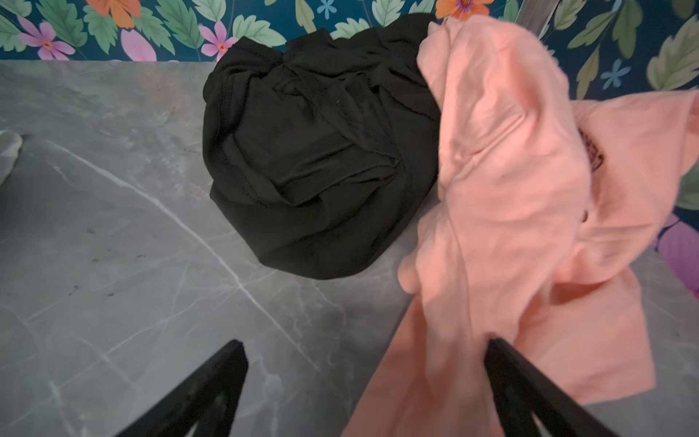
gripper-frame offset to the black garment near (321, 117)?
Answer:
Left 4.1 cm, up 5.6 cm, forward 19.5 cm
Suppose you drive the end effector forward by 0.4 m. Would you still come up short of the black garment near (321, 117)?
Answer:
Nope
